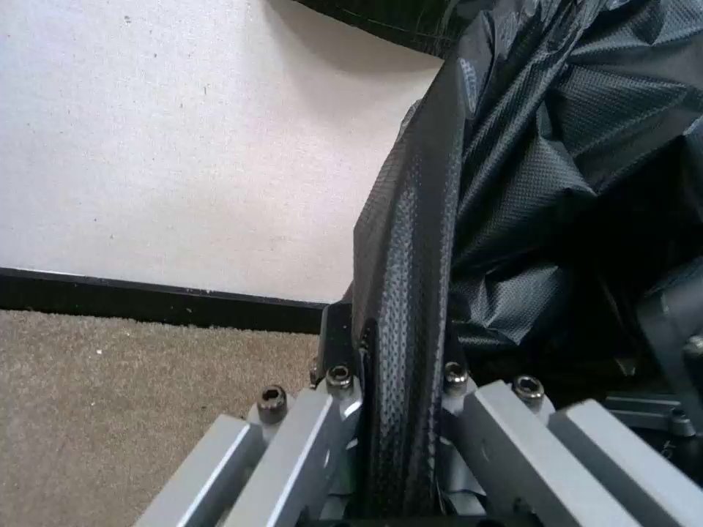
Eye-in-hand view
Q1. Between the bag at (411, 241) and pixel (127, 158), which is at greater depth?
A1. pixel (127, 158)

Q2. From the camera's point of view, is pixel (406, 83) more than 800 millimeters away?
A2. No.

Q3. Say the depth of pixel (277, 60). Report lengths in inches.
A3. 15.8

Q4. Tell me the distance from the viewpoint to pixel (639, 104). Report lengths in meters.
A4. 0.134

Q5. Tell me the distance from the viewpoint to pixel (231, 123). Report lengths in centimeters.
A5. 42.8

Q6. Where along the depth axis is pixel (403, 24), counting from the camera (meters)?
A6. 0.368

